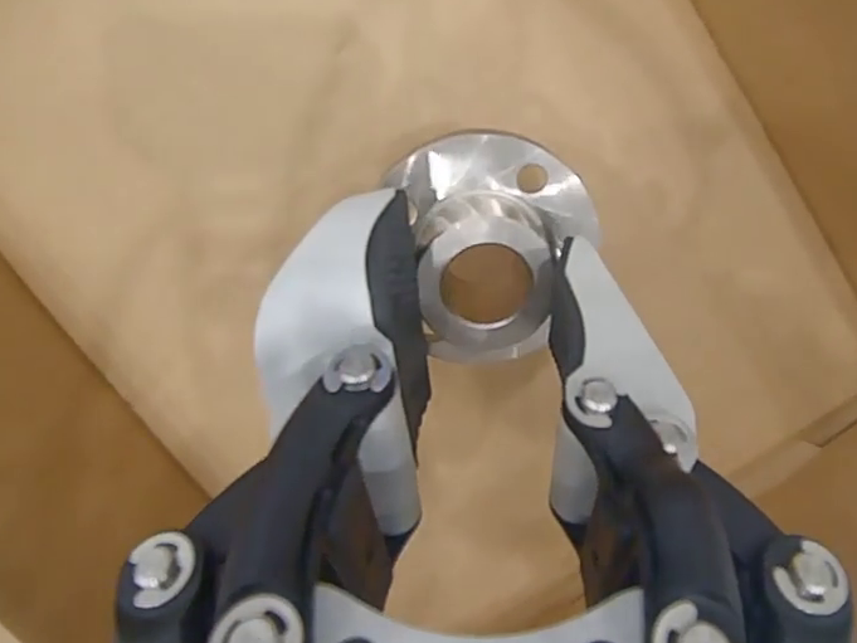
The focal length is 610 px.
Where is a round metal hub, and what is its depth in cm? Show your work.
Position in the image: (490, 198)
Edge pixels: (470, 130), (532, 350)
Size in the image = √((532 − 470)² + (350 − 130)²) = 229 px
True size ≈ 5.5 cm
Depth = focal length × true size ÷ size in the image = 610 × 5.5 ÷ 229 = 14.7 cm
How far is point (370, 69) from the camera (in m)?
0.162
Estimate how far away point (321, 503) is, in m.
0.079
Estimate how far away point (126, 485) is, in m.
0.161
